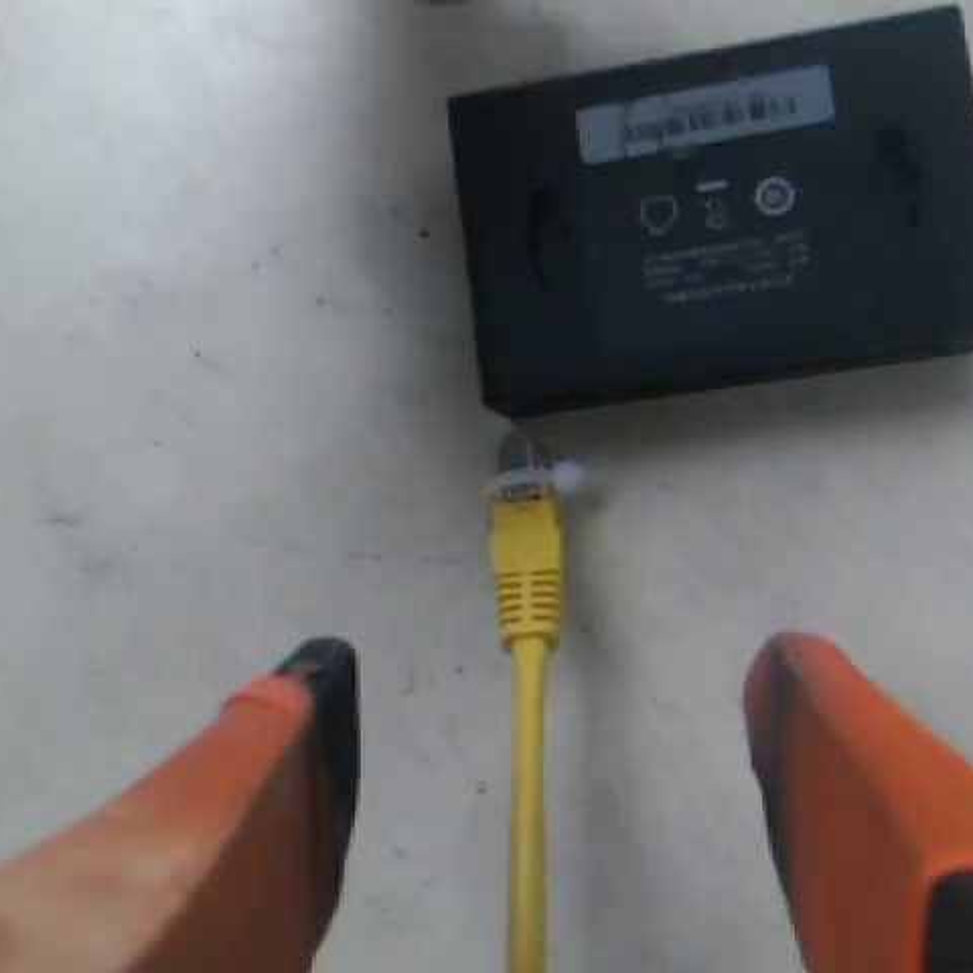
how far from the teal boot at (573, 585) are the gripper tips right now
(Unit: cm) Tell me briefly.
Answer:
I can't tell, because I don't see any teal boot.
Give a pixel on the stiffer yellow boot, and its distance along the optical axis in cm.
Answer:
(528, 578), 15.8 cm
